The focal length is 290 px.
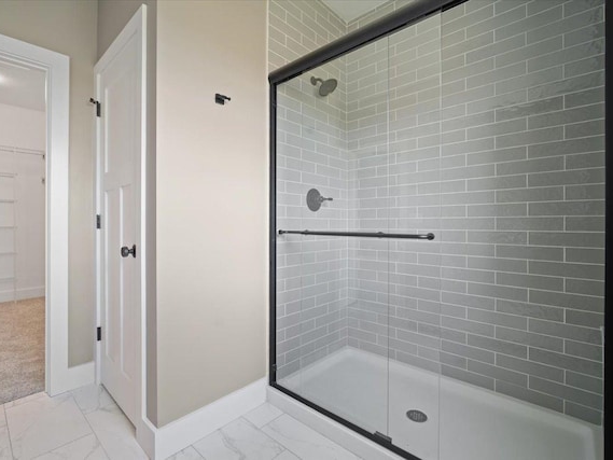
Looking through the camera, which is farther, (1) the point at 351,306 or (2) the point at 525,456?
(1) the point at 351,306

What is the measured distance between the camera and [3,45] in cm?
165

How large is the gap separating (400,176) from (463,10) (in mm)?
1159

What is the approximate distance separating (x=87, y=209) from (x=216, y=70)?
1.33 metres

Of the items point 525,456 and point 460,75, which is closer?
point 525,456

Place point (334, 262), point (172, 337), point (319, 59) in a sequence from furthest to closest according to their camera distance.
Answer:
point (334, 262), point (319, 59), point (172, 337)

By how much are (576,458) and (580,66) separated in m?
1.74

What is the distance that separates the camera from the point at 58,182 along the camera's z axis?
73.3 inches

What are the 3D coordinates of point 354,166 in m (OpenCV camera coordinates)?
(0.32, -0.42, 1.96)

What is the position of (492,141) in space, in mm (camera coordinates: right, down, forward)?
(1119, -532, 1813)

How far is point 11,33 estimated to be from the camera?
5.53 ft

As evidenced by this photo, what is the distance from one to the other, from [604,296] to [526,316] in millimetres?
878

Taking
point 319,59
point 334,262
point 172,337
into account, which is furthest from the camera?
point 334,262

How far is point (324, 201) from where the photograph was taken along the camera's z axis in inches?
79.0

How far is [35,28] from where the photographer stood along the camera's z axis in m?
1.77

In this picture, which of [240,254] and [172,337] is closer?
[172,337]

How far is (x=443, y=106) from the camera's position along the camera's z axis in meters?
1.95

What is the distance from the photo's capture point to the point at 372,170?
6.22 feet

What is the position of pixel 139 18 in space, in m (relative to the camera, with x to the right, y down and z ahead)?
(-0.83, -1.05, 1.44)

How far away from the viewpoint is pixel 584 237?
1408 mm

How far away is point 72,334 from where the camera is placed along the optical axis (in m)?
1.92

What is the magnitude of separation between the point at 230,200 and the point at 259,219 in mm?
250

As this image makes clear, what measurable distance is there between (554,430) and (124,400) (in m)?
2.27
